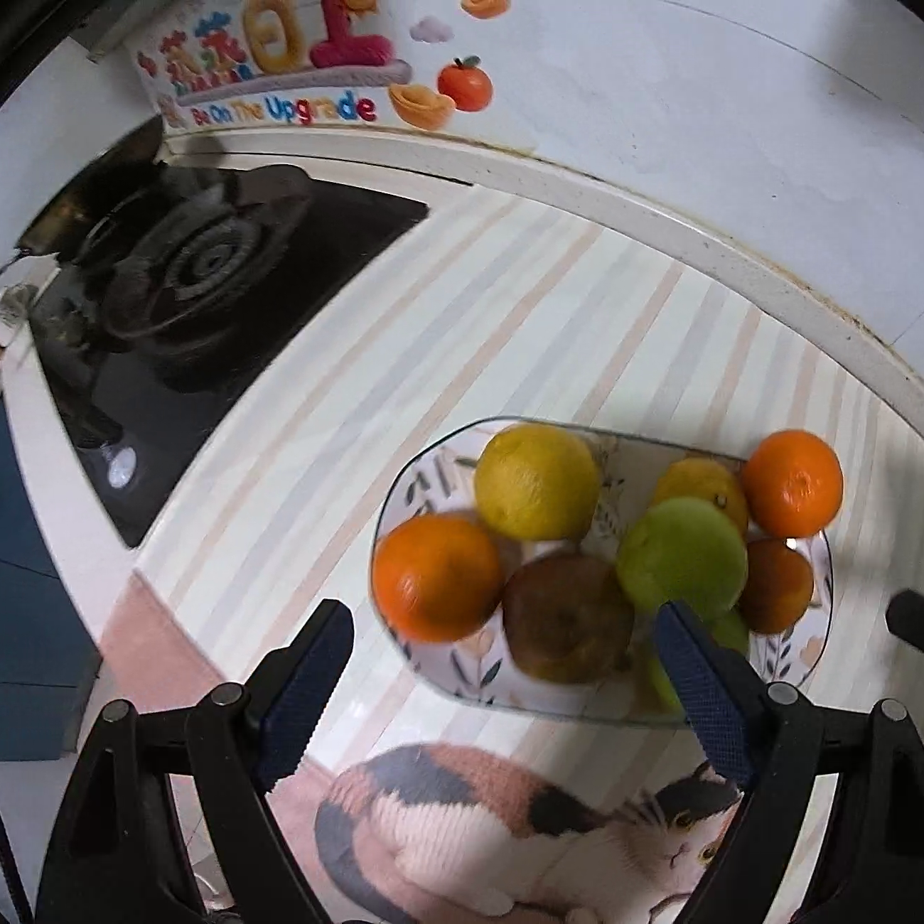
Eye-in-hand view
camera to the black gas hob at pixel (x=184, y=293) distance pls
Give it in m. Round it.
0.30 metres
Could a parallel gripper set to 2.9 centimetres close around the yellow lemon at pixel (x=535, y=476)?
No
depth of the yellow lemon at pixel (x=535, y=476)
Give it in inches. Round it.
8 inches
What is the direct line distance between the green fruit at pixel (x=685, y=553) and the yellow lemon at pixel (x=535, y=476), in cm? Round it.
8 centimetres
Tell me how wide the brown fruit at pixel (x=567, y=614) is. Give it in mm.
58 millimetres
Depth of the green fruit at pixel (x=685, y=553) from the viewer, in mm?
158 millimetres
